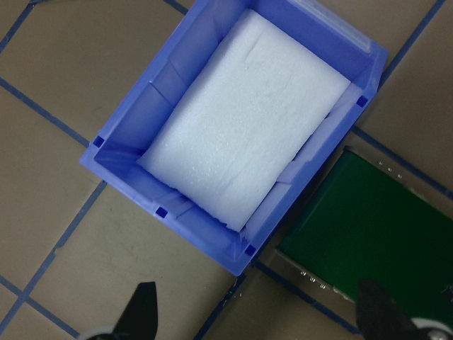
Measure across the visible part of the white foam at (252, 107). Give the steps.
Actual span ≈ 25.1 cm
Edges: (188, 196), (299, 43)
Span in pixels = √((299 - 188)² + (196 - 43)²) = 189 px
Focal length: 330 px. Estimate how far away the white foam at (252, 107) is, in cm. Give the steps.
Depth = focal length · actual span / span in pixels = 330 · 25.1 / 189 = 43.8 cm
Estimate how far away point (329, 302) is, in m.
0.463
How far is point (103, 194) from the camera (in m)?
0.469
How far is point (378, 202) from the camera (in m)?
0.393
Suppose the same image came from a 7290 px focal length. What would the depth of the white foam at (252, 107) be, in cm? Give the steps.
Depth = focal length · actual span / span in pixels = 7290 · 25.1 / 189 = 968.1 cm
